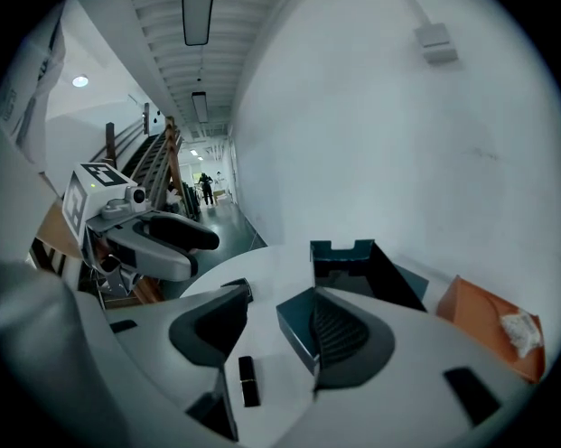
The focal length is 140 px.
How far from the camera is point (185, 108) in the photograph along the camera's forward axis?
200.1 cm

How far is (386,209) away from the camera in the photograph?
0.357 metres

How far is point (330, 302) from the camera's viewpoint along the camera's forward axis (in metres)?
0.075

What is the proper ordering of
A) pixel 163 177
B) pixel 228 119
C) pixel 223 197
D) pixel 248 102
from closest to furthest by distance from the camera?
pixel 248 102 → pixel 163 177 → pixel 228 119 → pixel 223 197

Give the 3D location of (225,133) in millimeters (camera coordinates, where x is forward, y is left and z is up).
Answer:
(3758, 1769, 2917)

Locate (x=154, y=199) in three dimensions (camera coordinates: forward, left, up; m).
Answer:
(1.508, 1.778, 0.347)

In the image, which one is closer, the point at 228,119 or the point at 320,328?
the point at 320,328

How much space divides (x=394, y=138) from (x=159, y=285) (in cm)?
211.5

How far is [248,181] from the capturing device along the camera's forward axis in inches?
79.11

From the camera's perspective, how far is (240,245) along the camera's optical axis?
204.0 cm

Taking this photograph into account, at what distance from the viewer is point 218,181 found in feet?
13.590

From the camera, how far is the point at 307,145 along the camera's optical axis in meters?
0.622

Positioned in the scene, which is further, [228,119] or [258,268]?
[228,119]

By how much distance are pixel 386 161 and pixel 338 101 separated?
295 mm

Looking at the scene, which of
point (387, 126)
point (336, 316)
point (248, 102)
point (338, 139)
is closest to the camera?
point (336, 316)

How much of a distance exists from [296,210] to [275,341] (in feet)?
2.496

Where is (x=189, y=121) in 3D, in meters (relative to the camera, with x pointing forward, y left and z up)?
(2.566, 2.279, 2.561)

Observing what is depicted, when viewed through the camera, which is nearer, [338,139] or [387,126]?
[387,126]

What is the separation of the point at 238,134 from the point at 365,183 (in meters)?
2.506

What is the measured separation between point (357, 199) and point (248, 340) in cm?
50.9

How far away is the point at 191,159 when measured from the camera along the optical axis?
366.9 centimetres

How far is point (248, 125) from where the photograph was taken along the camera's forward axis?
57.38 inches

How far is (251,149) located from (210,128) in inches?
123.56
